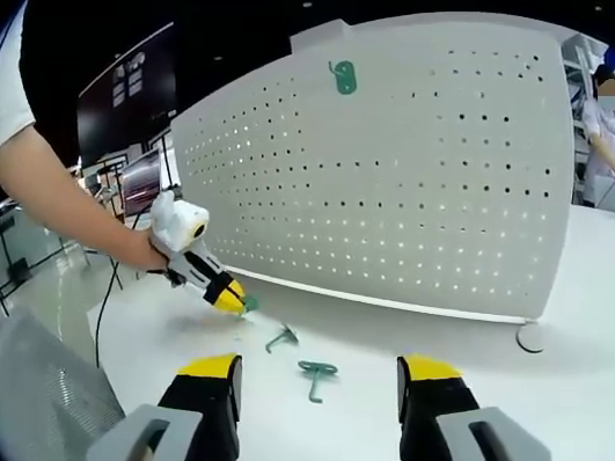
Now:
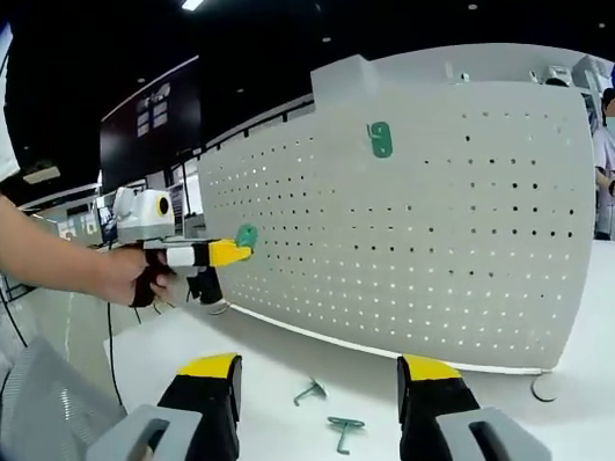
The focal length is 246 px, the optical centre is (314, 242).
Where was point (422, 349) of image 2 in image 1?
[396, 292]
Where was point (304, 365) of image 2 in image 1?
[275, 311]
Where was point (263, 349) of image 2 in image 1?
hidden
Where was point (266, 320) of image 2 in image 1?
[241, 272]
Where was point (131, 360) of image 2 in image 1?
[111, 324]
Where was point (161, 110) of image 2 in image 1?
[136, 78]
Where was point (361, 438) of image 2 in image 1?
[334, 385]
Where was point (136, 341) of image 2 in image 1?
[115, 305]
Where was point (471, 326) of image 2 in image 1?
[446, 266]
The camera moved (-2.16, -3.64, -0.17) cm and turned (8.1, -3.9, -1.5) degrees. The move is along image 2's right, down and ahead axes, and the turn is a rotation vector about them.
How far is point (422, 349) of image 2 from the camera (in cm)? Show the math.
Match in image 1: (396, 292)
Lens distortion: too large to triangulate
Depth ≈ 31.0 cm
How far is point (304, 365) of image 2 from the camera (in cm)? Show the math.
Match in image 1: (275, 311)
Lens distortion: too large to triangulate
Depth ≈ 36.0 cm
